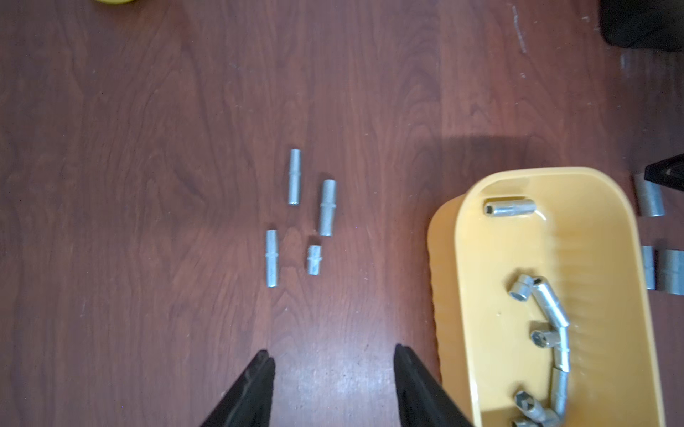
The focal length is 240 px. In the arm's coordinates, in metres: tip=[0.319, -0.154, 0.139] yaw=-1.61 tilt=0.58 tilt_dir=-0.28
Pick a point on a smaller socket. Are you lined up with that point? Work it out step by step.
Smaller socket: pixel (314, 258)
Where the gripper would land: (317, 287)
Offset right in the picture ≈ -0.004 m
Offset up in the picture ≈ 0.026 m
Picture right, in the arm's axes = (cos(yaw), sin(yaw)) = (cos(-1.61), sin(-1.61)) = (-0.039, -0.999)
Picture up, in the arm's axes = (-sin(yaw), cos(yaw)) = (0.999, -0.039)
Move = offset right × picture right + offset up × picture up = -0.004 × (-0.039, -0.999) + 0.026 × (0.999, -0.039) = (0.026, 0.003) m
Goal = tip + move = (0.319, -0.154) + (0.026, 0.003) = (0.345, -0.151) m
Distance to move = √(0.026² + 0.003²) = 0.026 m
Lined up (within 0.02 m)? 0.026 ≥ 0.02, so no
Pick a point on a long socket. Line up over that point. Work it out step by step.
Long socket: pixel (271, 235)
Where the gripper would land: (317, 287)
Offset right in the picture ≈ -0.041 m
Offset up in the picture ≈ 0.045 m
Picture right, in the arm's axes = (cos(yaw), sin(yaw)) = (cos(-1.61), sin(-1.61)) = (-0.039, -0.999)
Picture up, in the arm's axes = (-sin(yaw), cos(yaw)) = (0.999, -0.039)
Move = offset right × picture right + offset up × picture up = -0.041 × (-0.039, -0.999) + 0.045 × (0.999, -0.039) = (0.047, 0.039) m
Goal = tip + move = (0.319, -0.154) + (0.047, 0.039) = (0.366, -0.115) m
Distance to move = √(0.047² + 0.039²) = 0.061 m
Lined up before moving (within 0.02 m)? 0.061 ≥ 0.02, so no
